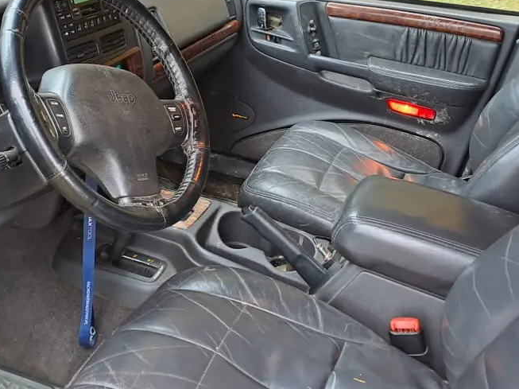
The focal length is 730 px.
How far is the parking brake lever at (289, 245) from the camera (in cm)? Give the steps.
Opposite edges: (249, 206), (322, 283)
True span ≈ 20.6 cm
Span in pixels = √((322 - 249)² + (283 - 206)²) = 106 px
Distance = focal length × true span / span in pixels = 730 × 20.6 / 106 = 141.9 cm
